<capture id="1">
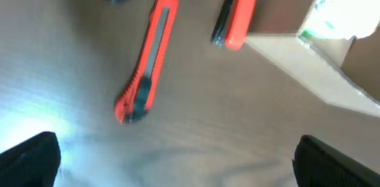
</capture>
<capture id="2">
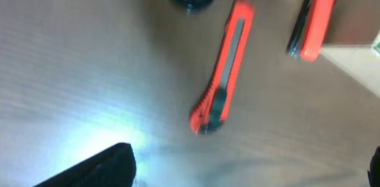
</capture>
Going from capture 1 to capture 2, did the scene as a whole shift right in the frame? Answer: yes
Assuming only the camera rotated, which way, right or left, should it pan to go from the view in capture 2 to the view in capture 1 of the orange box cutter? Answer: right
